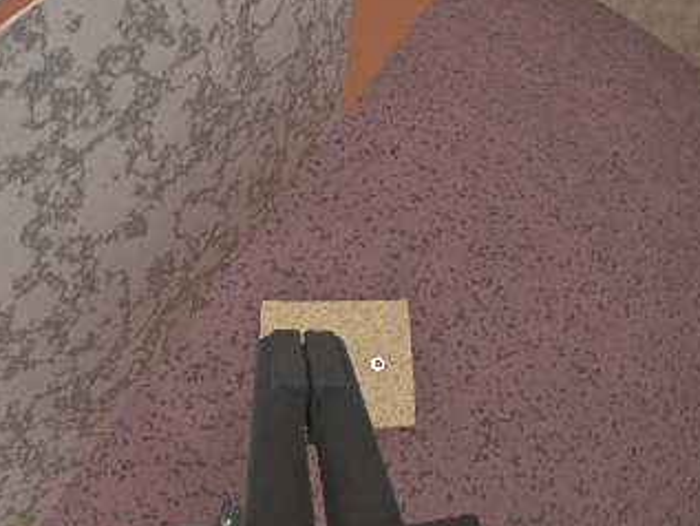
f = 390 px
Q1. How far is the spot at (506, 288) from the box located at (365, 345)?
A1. That's roughly 15.9 centimetres.

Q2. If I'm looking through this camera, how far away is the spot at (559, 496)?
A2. It's roughly 29.4 centimetres from the lens.

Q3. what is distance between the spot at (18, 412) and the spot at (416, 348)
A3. Approximately 82.1 centimetres.

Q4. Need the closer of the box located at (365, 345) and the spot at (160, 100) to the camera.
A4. The box located at (365, 345), by the look of it.

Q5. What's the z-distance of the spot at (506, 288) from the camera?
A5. Estimated at 37.2 centimetres.

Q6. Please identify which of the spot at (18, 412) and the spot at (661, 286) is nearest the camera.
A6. Going with the spot at (661, 286).

